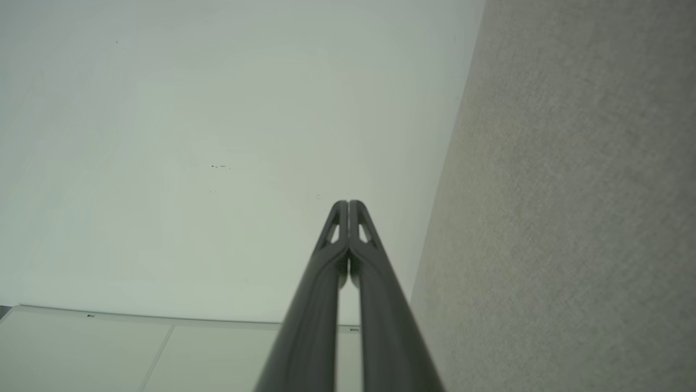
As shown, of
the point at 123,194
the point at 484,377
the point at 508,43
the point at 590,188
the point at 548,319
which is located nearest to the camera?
the point at 590,188

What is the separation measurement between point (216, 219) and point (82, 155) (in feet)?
1.197

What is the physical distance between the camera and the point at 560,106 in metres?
0.176

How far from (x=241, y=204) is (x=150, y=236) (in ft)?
1.083

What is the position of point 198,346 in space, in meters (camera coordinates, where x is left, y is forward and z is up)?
(0.503, 0.881, -0.522)

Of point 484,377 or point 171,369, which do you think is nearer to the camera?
point 484,377

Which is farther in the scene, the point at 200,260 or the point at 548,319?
the point at 200,260

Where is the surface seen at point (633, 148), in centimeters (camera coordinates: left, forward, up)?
(-14.7, 12.8, 2.3)

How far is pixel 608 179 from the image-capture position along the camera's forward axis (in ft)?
0.464

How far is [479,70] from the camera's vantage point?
0.976 feet

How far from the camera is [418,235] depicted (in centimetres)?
79.0

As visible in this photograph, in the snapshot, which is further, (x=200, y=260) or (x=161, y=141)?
(x=200, y=260)

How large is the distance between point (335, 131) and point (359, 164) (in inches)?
4.01

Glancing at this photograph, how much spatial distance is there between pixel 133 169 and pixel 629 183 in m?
0.910

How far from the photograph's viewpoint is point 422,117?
0.581 m

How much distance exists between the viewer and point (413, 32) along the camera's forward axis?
19.17 inches

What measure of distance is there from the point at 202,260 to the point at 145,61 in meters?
0.611

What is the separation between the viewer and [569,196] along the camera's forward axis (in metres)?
0.168

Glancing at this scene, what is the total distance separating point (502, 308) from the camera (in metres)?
0.240

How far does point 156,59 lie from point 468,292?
699 mm

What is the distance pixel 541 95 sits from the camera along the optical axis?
195 millimetres

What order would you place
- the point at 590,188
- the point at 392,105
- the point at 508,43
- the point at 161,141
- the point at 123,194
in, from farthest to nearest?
the point at 123,194 > the point at 161,141 > the point at 392,105 > the point at 508,43 > the point at 590,188

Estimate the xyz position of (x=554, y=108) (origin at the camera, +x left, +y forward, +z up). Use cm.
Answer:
(-14.6, 18.1, 5.9)
